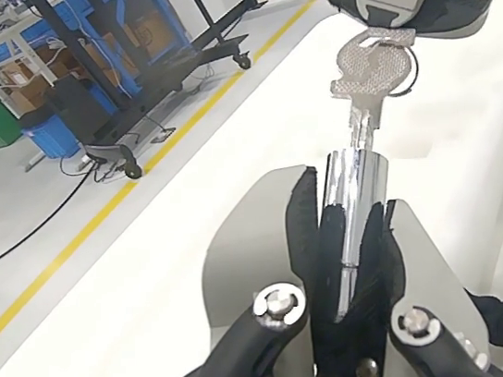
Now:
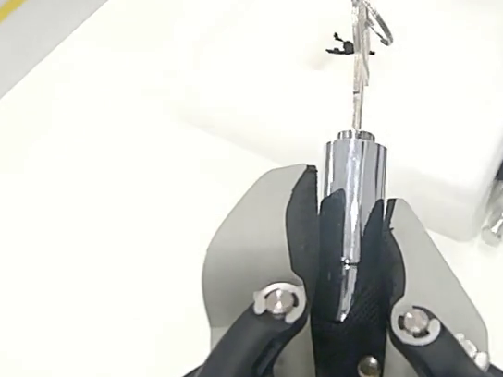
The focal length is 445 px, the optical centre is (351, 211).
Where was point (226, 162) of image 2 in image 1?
out of view
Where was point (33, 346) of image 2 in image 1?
out of view
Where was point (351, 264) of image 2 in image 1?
moved
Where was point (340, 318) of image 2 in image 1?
moved
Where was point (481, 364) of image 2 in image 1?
on the gripper
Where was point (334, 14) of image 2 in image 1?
hidden
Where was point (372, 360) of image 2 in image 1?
moved
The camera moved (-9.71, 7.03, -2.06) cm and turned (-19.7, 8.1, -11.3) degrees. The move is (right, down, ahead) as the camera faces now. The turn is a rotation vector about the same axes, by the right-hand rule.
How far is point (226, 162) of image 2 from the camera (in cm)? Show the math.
Match in image 1: out of view, so can't triangulate
Estimated depth ≈ 26.1 cm
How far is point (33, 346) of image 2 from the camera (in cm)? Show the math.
Match in image 1: out of view, so can't triangulate
Estimated depth ≈ 21.7 cm
